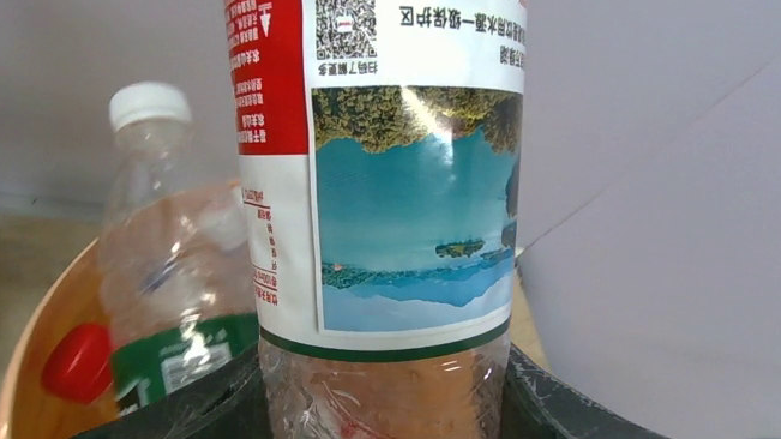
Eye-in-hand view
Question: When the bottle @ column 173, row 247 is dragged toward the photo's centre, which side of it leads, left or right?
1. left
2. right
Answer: 2

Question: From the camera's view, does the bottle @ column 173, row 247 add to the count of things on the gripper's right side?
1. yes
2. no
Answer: 2

